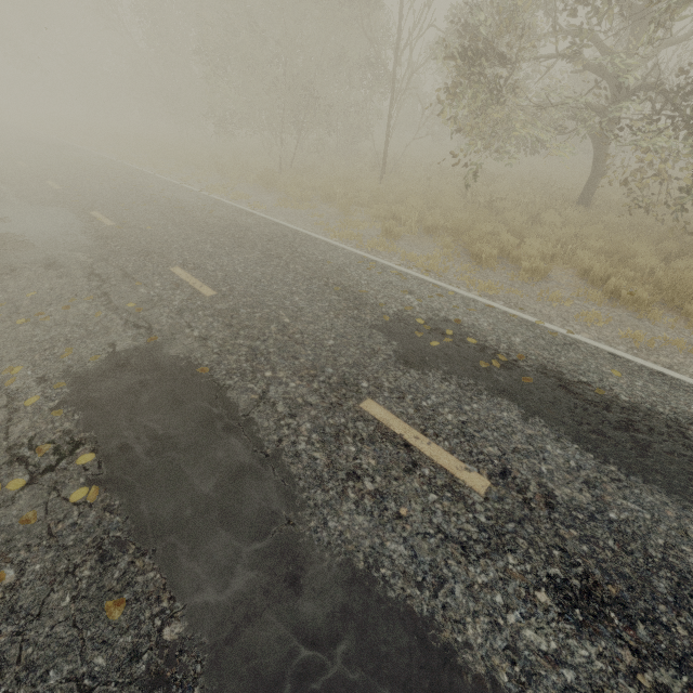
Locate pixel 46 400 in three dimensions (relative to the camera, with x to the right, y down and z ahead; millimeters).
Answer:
(-3393, 605, 3912)

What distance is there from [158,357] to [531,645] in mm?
4647

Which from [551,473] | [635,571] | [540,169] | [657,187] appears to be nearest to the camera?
[635,571]

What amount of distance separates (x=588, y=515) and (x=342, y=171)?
1536cm

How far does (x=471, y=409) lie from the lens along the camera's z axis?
155 inches

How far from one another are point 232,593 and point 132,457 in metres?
1.67

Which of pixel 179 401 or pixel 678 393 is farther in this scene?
pixel 678 393

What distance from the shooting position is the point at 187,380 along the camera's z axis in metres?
4.18

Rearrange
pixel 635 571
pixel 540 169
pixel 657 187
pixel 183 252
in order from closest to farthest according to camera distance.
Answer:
pixel 635 571, pixel 183 252, pixel 657 187, pixel 540 169

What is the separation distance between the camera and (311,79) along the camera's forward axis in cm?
1518

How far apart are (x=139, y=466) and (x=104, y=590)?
1024 millimetres

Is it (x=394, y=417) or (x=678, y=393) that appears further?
(x=678, y=393)

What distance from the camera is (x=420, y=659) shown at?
218 centimetres

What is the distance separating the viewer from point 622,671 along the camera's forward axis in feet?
7.08

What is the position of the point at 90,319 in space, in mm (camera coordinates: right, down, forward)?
(-3840, -398, 5195)

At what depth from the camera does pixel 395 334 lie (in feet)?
16.9

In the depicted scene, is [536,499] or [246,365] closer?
[536,499]

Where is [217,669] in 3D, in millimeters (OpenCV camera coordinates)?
(-799, 1997, 2141)

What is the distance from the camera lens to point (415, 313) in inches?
225

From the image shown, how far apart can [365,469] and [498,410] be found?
5.73 feet

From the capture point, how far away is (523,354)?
4.91 m

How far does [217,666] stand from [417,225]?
9.89 meters

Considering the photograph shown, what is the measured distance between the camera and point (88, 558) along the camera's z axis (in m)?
2.63
